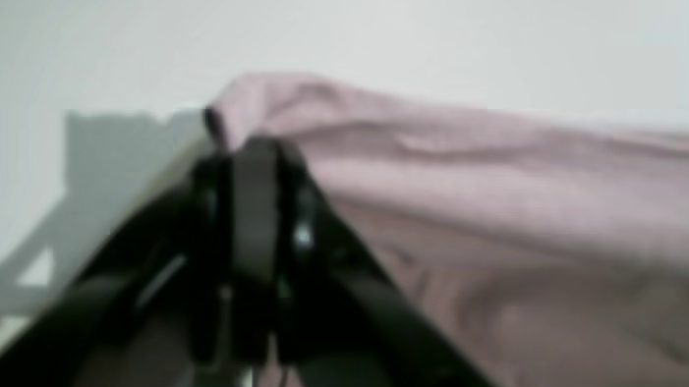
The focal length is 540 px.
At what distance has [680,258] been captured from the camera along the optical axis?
0.224m

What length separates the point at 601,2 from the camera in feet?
0.822

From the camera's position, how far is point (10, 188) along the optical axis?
0.222m

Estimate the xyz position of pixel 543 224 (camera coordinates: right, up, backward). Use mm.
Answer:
(73, -12, -220)

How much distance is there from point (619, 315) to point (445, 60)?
0.121m

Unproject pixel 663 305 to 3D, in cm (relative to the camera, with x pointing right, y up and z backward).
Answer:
(11.8, -4.3, -22.3)

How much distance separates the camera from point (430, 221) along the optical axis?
0.706 feet

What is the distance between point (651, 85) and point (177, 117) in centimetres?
19.7

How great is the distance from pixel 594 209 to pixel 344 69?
11.3cm

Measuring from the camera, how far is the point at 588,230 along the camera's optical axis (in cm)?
22.2

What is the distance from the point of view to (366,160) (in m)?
0.213

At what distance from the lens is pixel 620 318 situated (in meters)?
0.220

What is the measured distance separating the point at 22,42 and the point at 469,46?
206 millimetres

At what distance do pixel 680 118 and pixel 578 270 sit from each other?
0.252 ft

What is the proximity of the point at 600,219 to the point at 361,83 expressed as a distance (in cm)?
10.7

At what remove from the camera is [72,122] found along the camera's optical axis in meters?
0.230

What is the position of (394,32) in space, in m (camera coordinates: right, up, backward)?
(0.020, 0.070, -0.244)

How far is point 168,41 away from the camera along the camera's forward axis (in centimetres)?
24.0
